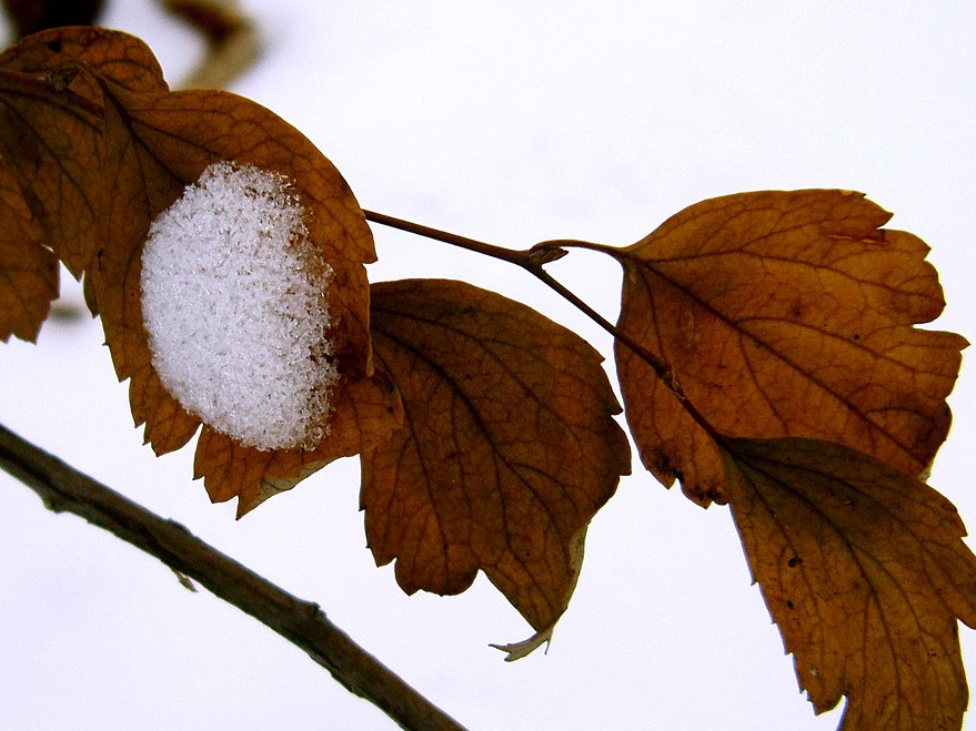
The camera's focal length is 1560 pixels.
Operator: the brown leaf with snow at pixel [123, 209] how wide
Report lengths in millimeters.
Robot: 15
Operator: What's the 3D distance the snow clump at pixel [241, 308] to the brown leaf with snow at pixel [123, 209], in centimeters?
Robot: 0.9
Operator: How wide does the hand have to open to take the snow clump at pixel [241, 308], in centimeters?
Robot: 1.0
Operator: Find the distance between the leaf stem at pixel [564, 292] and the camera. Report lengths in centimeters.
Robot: 9.4
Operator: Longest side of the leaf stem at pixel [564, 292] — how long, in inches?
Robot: 1.0
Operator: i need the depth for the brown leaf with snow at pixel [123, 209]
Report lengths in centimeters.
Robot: 9.0
